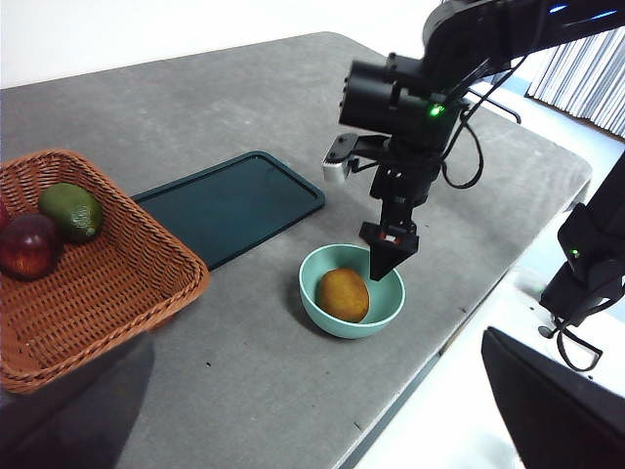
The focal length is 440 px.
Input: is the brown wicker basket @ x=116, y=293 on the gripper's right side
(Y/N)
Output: N
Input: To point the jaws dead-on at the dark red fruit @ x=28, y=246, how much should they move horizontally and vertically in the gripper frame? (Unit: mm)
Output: Left by 286mm, then down by 92mm
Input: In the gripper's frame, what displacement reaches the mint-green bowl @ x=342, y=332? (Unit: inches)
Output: Right by 0.9in, then down by 7.5in, then forward by 11.8in
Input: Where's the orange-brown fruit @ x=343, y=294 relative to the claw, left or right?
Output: Right
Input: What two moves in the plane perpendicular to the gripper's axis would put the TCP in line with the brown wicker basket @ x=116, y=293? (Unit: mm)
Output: Left by 217mm, then down by 153mm
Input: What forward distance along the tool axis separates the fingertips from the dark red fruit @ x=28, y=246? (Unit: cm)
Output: 29.9cm
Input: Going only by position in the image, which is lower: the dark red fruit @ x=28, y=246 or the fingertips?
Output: The fingertips
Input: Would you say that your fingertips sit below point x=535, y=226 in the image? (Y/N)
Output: Y
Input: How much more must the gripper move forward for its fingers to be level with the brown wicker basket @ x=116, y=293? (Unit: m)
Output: 0.317m
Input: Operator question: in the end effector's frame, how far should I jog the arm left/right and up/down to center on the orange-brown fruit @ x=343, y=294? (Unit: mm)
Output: Right by 25mm, then down by 160mm
